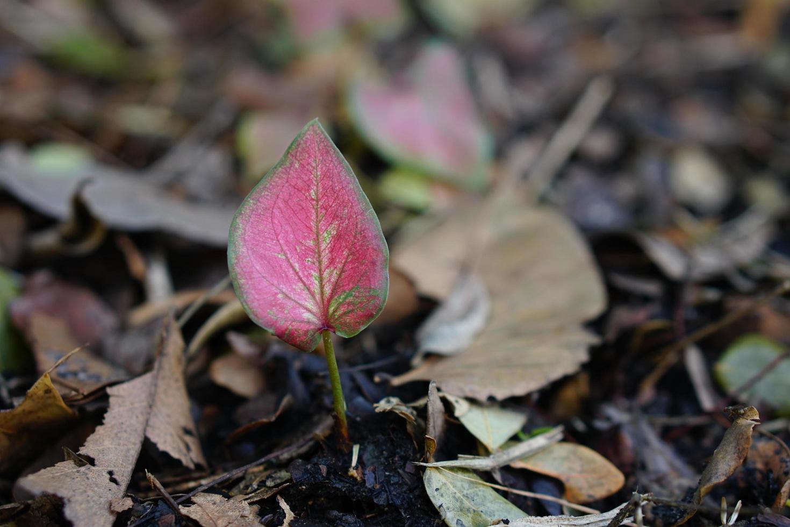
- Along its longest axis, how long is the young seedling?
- 7.2 cm
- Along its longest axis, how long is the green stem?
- 2.9 cm
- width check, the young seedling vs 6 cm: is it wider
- no
